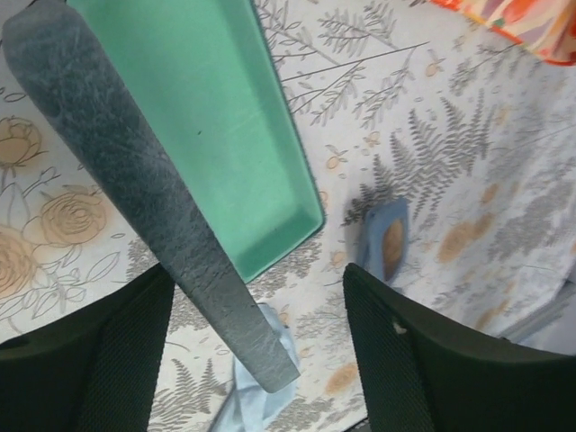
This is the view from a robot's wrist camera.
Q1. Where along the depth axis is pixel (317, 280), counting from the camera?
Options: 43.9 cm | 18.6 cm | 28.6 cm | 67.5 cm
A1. 28.6 cm

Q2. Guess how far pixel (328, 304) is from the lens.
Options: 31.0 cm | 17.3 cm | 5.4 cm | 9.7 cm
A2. 31.0 cm

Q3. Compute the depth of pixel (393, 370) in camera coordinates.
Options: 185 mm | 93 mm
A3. 93 mm

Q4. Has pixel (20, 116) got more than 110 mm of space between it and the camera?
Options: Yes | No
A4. Yes

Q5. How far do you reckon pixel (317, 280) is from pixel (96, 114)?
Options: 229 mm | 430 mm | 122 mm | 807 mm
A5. 229 mm

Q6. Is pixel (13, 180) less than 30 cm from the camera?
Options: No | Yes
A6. Yes

